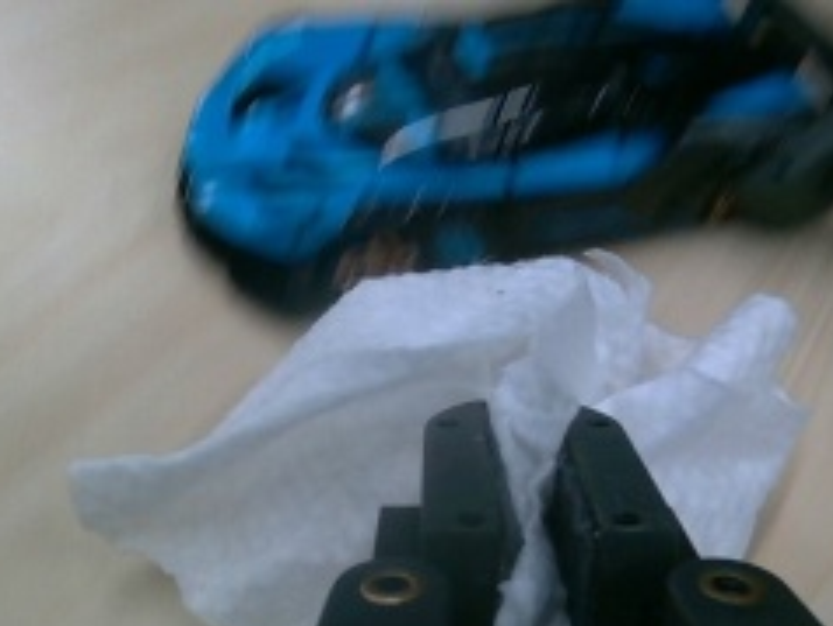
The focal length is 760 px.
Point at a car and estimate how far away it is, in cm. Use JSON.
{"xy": [411, 145], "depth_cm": 15.2}
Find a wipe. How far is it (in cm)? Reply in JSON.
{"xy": [530, 337], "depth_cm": 9.8}
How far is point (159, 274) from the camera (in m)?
0.158
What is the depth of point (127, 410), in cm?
14.0
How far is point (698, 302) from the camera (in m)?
0.169
